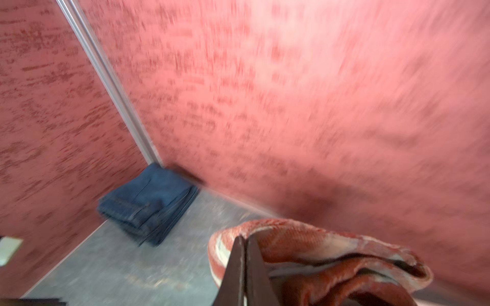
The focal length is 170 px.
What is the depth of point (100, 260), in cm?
49.8
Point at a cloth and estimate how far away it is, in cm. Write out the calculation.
Position in the image: (147, 205)
Edges: (125, 183), (176, 222)
Span in pixels = √((176 - 125)² + (222 - 183)²) = 64 px
Real span ≈ 19.7 cm
Depth = focal length × real span / span in pixels = 170 × 19.7 / 64 = 52.3 cm
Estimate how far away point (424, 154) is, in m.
0.256
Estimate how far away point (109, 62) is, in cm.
53.2
